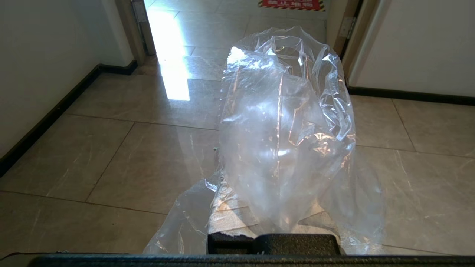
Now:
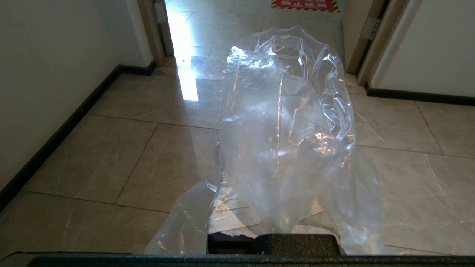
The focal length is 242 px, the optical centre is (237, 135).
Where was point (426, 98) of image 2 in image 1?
[403, 96]
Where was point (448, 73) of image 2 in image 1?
[422, 71]
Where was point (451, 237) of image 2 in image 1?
[415, 232]
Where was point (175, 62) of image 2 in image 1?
[157, 62]
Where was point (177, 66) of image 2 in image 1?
[159, 66]
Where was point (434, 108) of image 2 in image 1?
[410, 106]
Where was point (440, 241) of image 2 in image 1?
[404, 236]
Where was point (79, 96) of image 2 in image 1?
[56, 95]
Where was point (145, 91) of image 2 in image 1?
[124, 90]
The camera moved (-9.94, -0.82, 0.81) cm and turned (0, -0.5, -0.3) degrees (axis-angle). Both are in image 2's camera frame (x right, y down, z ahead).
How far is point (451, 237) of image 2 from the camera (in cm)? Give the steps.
In image 1: (415, 232)
Lens distortion: small
Corrected for the turn = (415, 232) rotated by (0, 0.5, 0.3) degrees = (418, 234)
Shift in x = 418 - 451 = -33 px
Pixels from centre = 418 - 237 = 181 px
Depth = (focal length * move right - pixels from centre * move ahead) / shift = (242 * (-9.94) - 181 * 0.81) / (-33) = (-2405.48 - 146.61) / (-33) = -2552.09 / (-33) = 77.3 cm
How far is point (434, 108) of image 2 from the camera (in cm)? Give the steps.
In image 1: (410, 106)
Lens distortion: small
Corrected for the turn = (410, 106) rotated by (0, 0.5, 0.3) degrees = (413, 107)
Shift in x = 413 - 434 = -21 px
Pixels from centre = 413 - 237 = 176 px
Depth = (focal length * move right - pixels from centre * move ahead) / shift = (242 * (-9.94) - 176 * 0.81) / (-21) = (-2405.48 - 142.56) / (-21) = -2548.04 / (-21) = 121.3 cm
